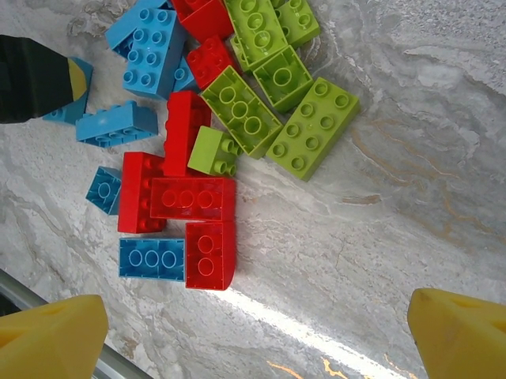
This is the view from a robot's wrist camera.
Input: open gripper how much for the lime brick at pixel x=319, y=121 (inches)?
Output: 1.3 in, roughly.
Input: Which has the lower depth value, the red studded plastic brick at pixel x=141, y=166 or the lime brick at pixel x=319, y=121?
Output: The nearer one is the lime brick.
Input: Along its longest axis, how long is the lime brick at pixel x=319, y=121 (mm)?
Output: Approximately 63 mm.
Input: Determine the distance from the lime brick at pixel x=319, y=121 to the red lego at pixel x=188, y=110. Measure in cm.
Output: Best guess: 9.5 cm.
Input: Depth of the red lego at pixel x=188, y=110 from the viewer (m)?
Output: 0.226 m, roughly.
